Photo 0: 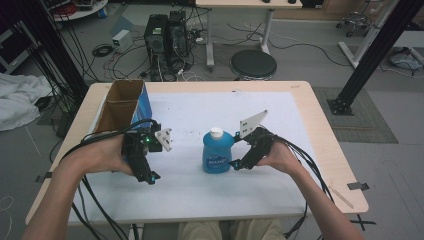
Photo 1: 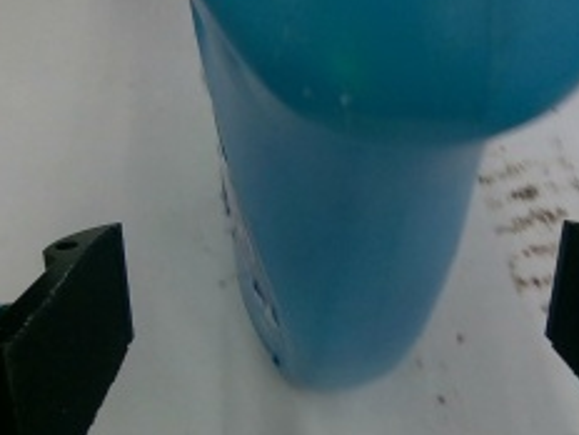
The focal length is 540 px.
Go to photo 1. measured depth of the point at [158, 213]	20.6 cm
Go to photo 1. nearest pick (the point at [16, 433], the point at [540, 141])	the point at [16, 433]
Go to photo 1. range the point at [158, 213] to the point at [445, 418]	12.3 cm
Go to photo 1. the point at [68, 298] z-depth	7.9 cm
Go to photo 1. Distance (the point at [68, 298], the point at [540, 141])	19.7 cm
